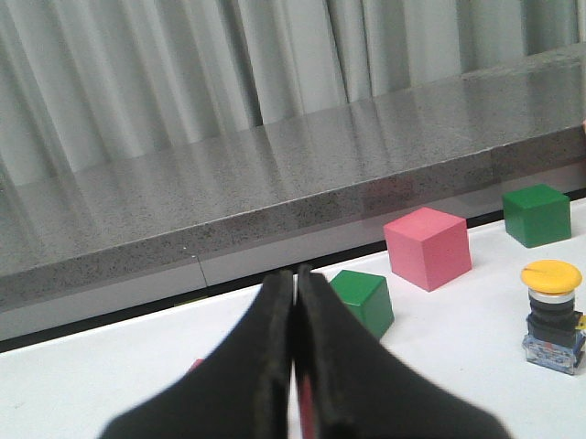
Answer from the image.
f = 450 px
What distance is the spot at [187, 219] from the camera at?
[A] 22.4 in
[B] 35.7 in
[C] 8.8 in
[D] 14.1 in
A
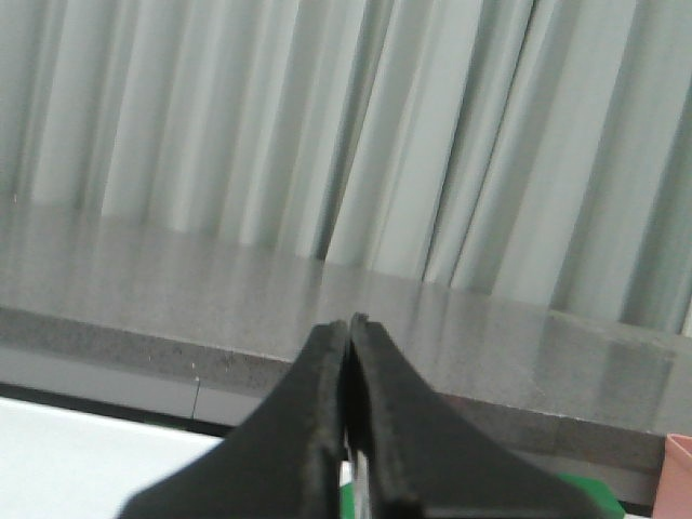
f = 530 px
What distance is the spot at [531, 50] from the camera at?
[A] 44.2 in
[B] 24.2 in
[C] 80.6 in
A
